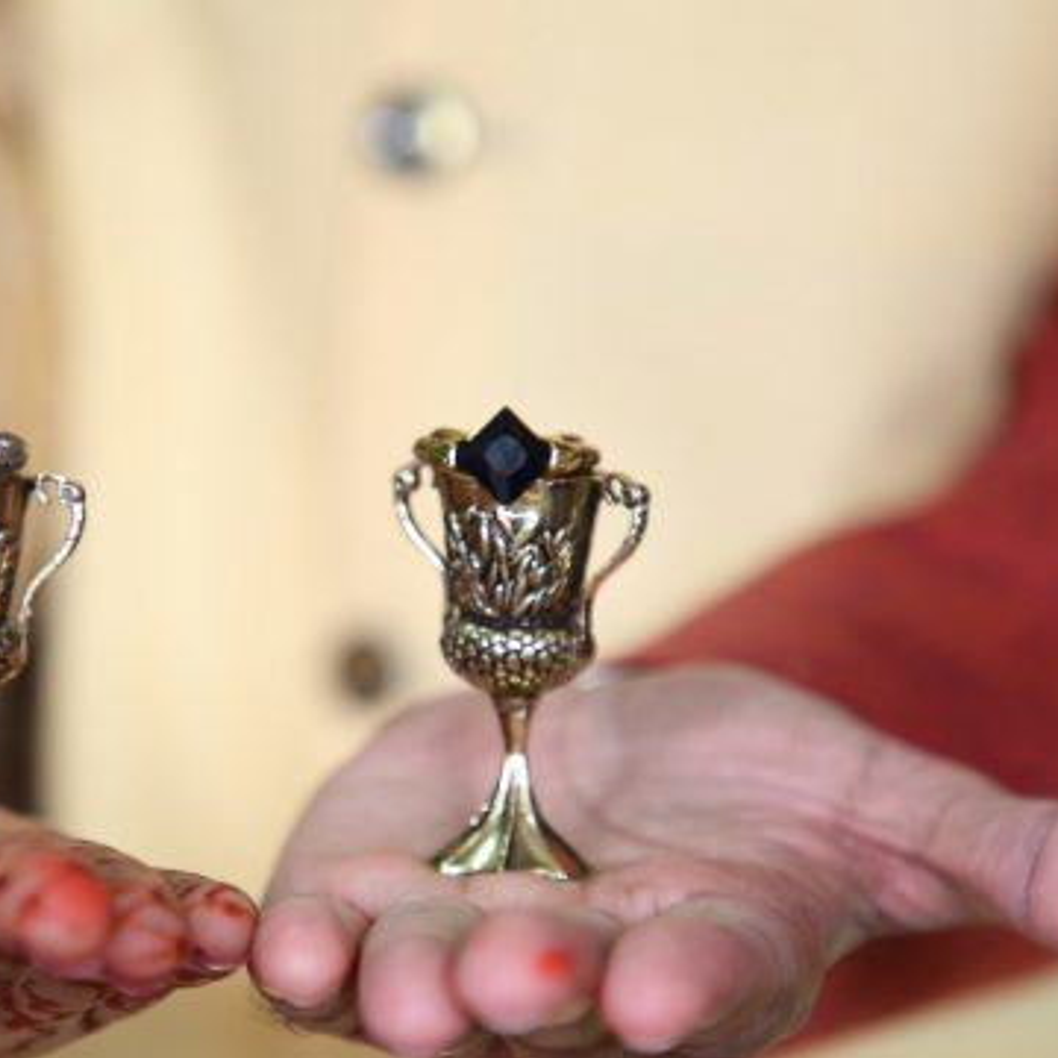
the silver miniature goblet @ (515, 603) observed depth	53.3 centimetres
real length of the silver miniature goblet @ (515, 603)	7.0 centimetres
